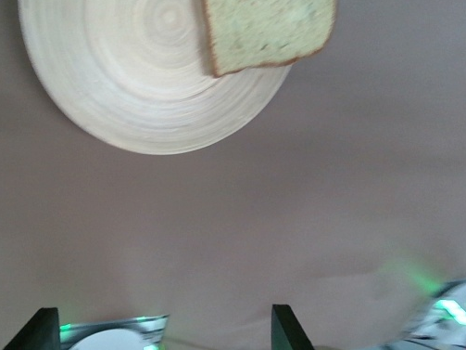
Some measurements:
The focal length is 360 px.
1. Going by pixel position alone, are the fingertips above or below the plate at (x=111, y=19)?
below
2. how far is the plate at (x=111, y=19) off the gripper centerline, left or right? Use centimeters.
7.2 to the left
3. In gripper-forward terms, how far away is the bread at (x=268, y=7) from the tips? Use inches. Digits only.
9.4
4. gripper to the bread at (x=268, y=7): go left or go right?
right
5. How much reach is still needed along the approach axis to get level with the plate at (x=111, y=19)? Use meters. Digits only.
0.227
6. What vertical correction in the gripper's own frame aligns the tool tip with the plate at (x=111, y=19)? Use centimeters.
20.7 up
